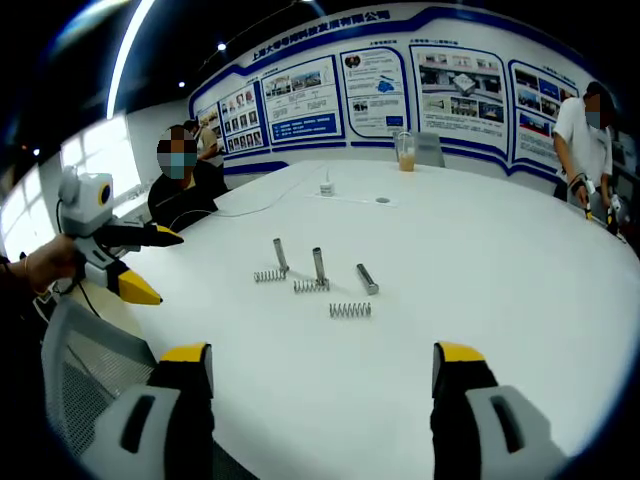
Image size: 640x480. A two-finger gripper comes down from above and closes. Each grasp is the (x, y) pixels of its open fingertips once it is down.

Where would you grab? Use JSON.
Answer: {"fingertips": [[355, 282], [375, 276]]}

